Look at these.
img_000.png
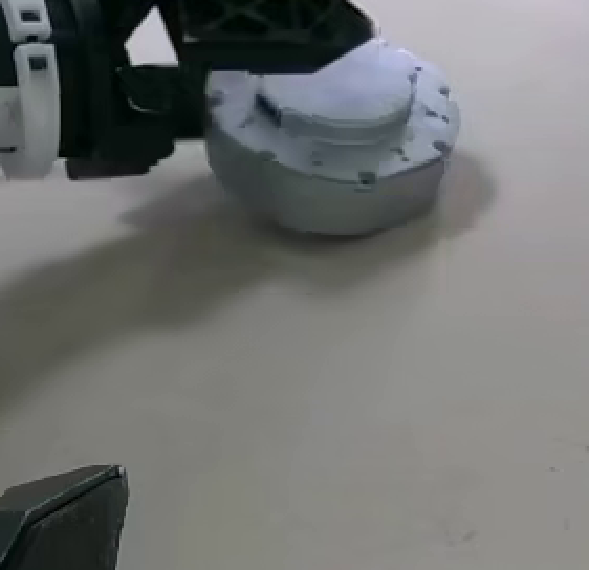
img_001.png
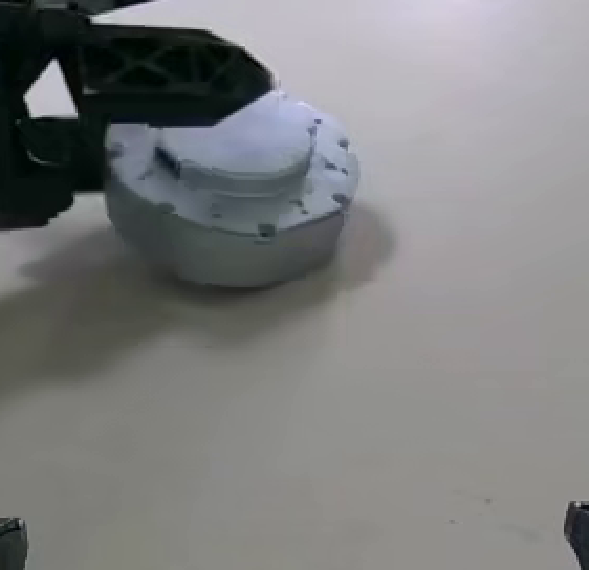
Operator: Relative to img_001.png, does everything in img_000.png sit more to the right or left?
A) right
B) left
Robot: A)
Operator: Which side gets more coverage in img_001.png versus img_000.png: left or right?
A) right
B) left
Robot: A)
